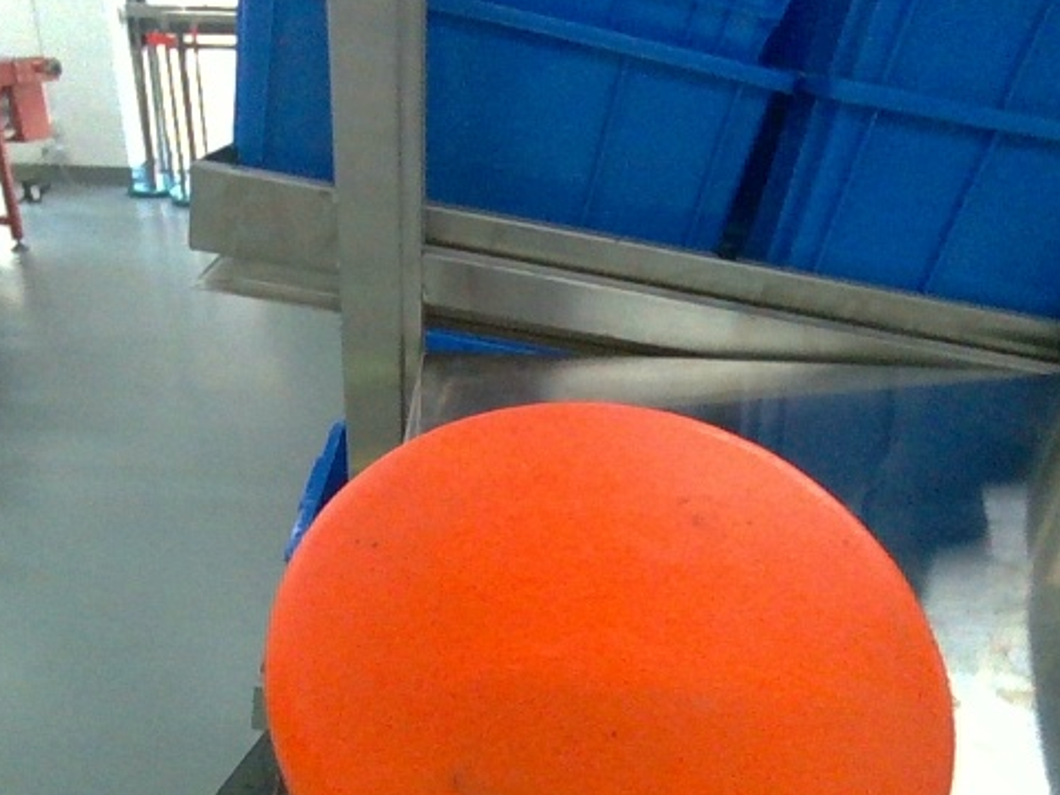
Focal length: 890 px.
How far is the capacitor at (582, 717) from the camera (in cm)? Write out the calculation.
Real span ≈ 4.8 cm
Edge pixels: (269, 717), (953, 717)
Span in pixels = 953 - 269 = 684 px
Depth = focal length * real span / span in pixels = 890 * 4.8 / 684 = 6.2 cm
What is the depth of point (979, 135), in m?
0.705
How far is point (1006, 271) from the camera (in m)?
0.762
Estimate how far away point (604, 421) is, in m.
0.072
